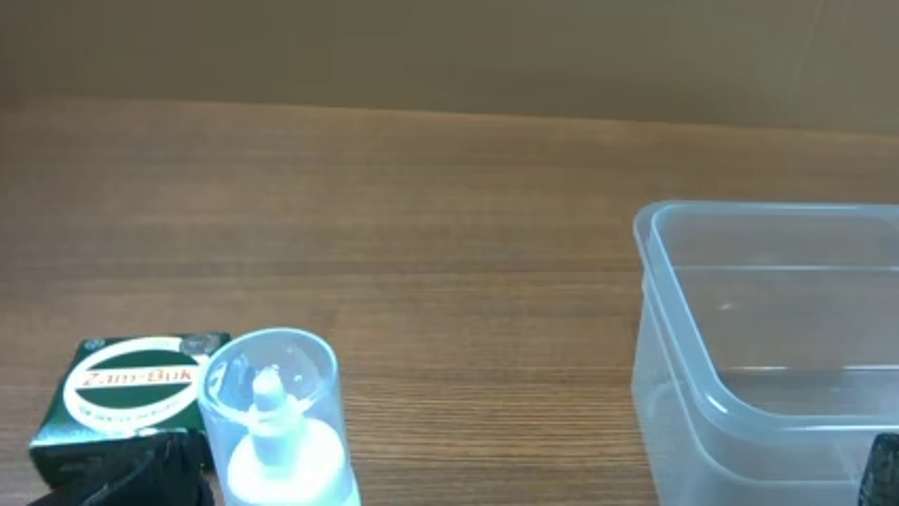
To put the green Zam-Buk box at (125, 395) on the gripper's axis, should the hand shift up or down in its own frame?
In the gripper's own frame, pointing straight at the green Zam-Buk box at (125, 395) requires the gripper to move down.
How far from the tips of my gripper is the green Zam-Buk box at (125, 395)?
The green Zam-Buk box at (125, 395) is 0.254 m away.
